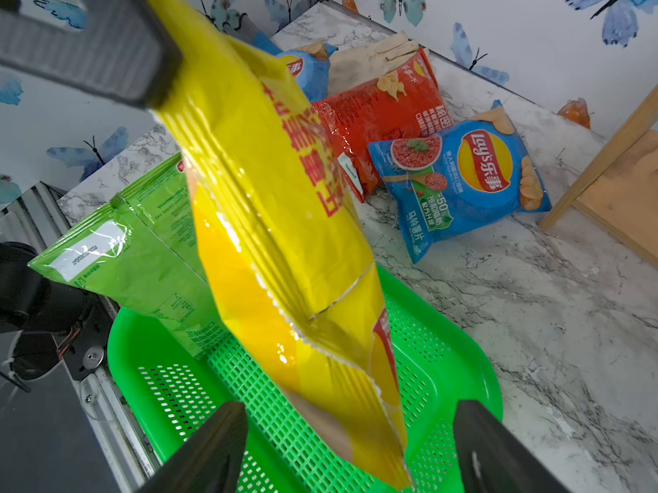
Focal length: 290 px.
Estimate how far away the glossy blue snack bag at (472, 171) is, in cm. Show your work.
Physical size ≈ 18.7 cm
Opposite edges: (398, 201), (526, 150)
Size in the image = √((526 − 398)² + (201 − 150)²) = 138 px
Depth = focal length × physical size / size in the image = 290 × 18.7 / 138 = 39.3 cm
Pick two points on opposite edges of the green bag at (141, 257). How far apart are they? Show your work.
Physical size ≈ 17.7 cm
Opposite edges: (102, 206), (209, 347)
Size in the image = √((209 − 102)² + (347 − 206)²) = 177 px
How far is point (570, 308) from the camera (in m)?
0.366
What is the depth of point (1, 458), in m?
0.372
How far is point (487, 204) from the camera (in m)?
0.375
